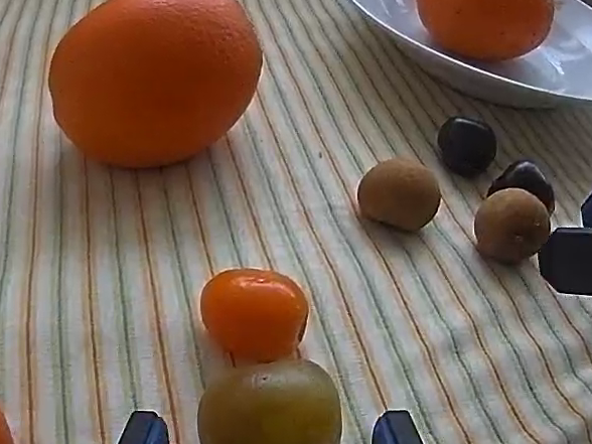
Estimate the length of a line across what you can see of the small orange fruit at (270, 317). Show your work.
Physical size ~ 2.8 cm
Edge pixels: (200, 317), (308, 317)
Size in pixels = 308 - 200 = 108 px
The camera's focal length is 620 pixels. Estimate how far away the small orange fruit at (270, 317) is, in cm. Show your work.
Distance = focal length * physical size / size in pixels = 620 * 2.8 / 108 = 16.1 cm
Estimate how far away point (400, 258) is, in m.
0.20
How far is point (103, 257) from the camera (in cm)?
18.8
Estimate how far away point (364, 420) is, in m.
0.16
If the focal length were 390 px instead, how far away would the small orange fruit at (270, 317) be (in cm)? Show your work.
Distance = focal length * physical size / size in pixels = 390 * 2.8 / 108 = 10.1 cm
